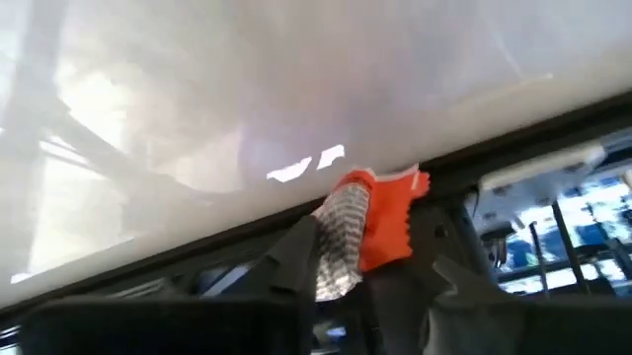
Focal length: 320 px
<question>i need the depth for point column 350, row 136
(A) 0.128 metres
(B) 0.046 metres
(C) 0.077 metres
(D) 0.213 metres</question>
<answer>(A) 0.128 metres</answer>
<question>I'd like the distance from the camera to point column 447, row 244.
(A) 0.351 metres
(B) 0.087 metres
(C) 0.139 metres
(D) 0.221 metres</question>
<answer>(C) 0.139 metres</answer>
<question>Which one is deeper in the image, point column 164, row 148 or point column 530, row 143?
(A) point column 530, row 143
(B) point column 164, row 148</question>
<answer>(A) point column 530, row 143</answer>
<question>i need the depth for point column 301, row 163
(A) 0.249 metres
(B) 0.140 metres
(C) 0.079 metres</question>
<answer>(B) 0.140 metres</answer>
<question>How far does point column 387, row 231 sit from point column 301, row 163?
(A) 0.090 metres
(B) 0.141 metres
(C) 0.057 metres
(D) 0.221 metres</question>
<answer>(C) 0.057 metres</answer>
